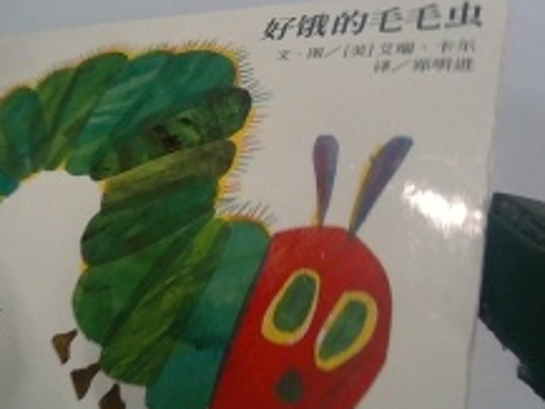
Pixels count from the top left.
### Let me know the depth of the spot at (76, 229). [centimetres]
12.9 centimetres

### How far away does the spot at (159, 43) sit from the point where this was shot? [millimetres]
162 millimetres

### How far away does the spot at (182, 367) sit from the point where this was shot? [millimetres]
97 millimetres

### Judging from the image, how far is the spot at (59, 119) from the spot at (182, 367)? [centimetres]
9.6 centimetres

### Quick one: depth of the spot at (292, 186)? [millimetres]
110 millimetres

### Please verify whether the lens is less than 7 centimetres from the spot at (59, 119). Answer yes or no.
no

